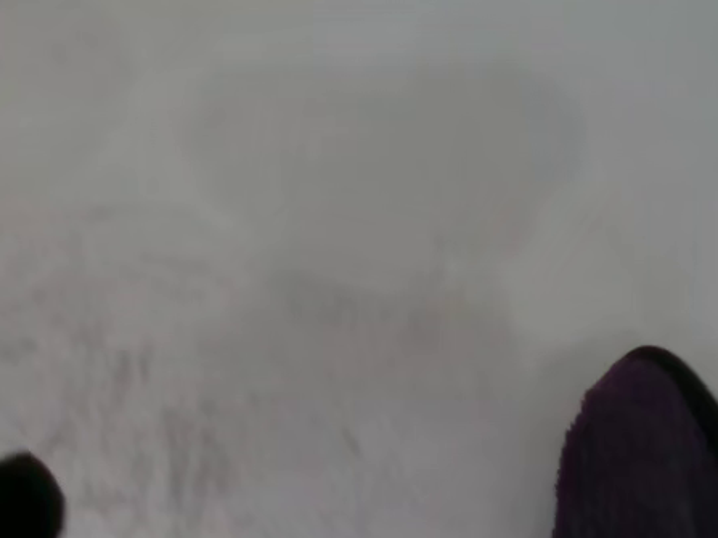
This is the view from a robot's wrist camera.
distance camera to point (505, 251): 24.7 cm
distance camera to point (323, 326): 24.3 cm
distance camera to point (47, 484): 23.3 cm
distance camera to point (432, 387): 23.4 cm
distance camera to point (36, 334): 25.0 cm
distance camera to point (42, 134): 27.5 cm
